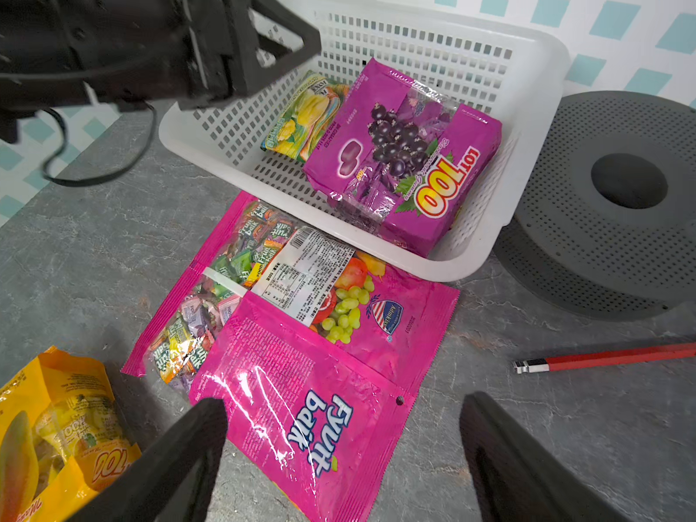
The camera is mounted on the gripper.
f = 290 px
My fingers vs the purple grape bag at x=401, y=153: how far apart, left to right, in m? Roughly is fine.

0.05 to the right

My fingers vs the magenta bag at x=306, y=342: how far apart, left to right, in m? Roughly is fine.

0.03 to the left

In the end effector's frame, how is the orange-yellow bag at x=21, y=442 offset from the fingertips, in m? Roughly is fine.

0.27 to the left, 0.16 down and 0.09 forward

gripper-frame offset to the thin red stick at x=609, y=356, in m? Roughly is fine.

0.23 to the right, 0.10 down and 0.13 forward

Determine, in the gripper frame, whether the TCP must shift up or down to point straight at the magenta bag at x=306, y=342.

down

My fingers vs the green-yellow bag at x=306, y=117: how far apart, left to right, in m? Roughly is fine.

0.05 to the left

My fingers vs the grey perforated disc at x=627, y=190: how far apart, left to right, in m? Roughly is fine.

0.27 to the right

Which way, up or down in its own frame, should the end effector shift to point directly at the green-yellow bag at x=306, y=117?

up

